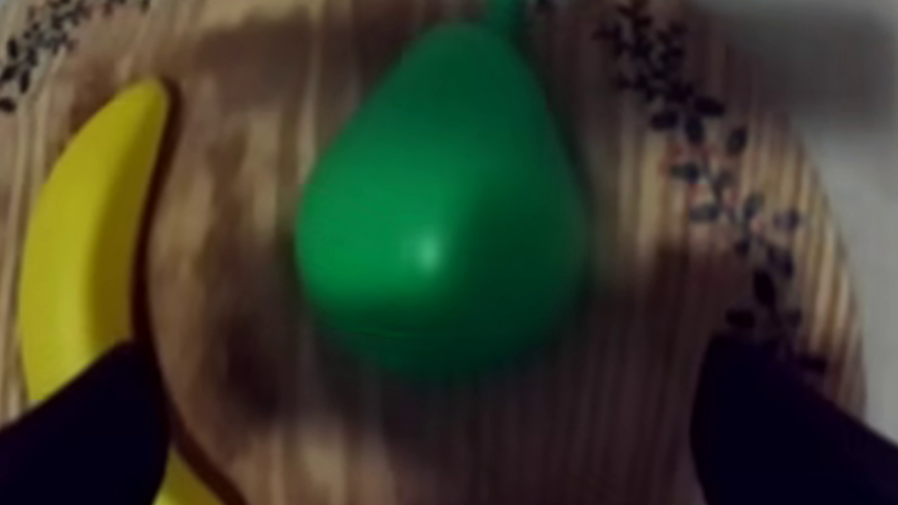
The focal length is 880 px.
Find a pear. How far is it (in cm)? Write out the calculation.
Position in the image: (441, 214)
Edge pixels: (391, 70), (482, 369)
Size in the image = sqrt((482 - 391)^2 + (369 - 70)^2) = 313 px
Physical size: about 7.0 cm
Depth = focal length * physical size / size in the image = 880 * 7.0 / 313 = 19.7 cm
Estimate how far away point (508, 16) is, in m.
0.22
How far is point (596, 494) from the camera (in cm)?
21.4
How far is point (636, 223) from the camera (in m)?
0.21
